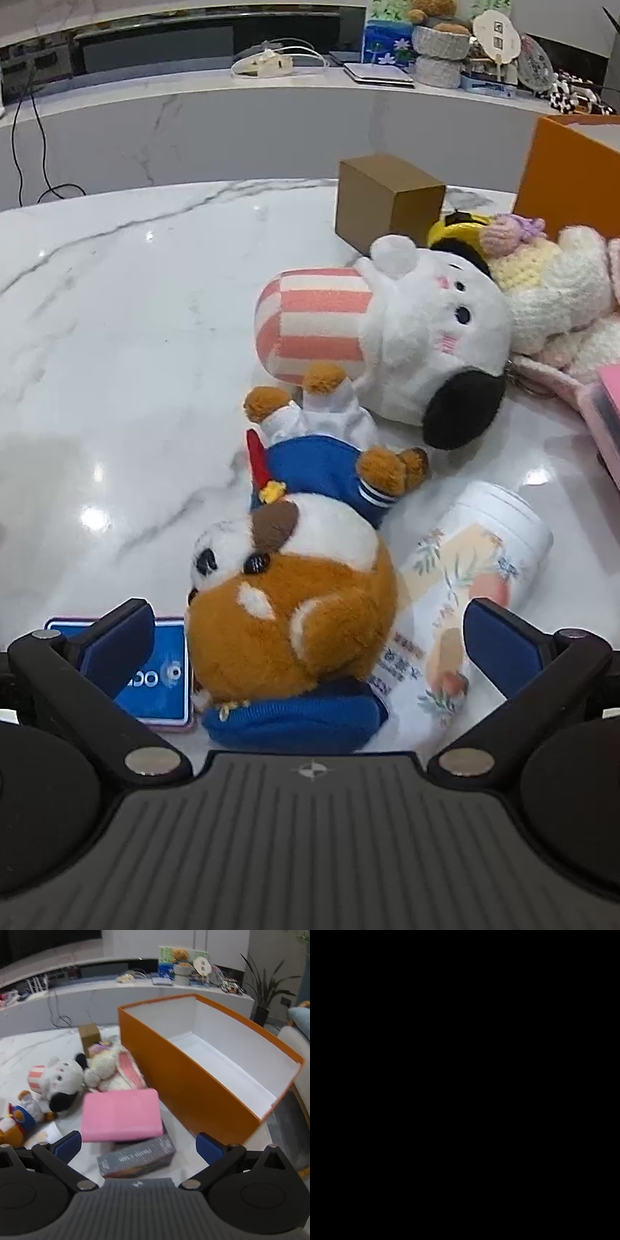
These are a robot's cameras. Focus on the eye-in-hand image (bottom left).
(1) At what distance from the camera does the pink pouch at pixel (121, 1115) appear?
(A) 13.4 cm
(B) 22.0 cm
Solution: B
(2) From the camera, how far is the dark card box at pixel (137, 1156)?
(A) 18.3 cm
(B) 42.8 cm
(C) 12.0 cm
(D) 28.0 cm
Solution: A
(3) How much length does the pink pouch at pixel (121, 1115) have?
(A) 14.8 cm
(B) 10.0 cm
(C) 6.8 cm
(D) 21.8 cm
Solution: B
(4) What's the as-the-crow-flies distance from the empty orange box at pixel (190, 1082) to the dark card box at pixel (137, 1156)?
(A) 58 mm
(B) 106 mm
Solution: B
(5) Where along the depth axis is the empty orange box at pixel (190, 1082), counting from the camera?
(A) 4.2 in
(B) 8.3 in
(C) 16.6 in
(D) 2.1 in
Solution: B
